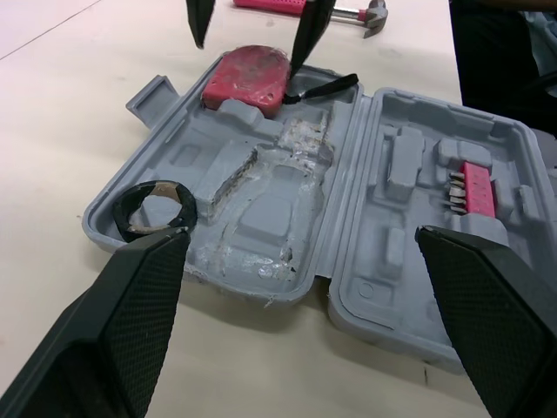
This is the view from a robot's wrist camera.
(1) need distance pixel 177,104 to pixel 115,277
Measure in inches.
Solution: 7.4 inches or so.
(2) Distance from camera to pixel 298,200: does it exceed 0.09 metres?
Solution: yes
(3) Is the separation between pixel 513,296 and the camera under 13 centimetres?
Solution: yes
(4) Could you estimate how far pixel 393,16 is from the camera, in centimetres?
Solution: 40.6 centimetres.
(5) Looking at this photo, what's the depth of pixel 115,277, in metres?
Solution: Maybe 0.067 metres.
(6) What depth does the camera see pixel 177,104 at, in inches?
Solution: Approximately 9.2 inches.
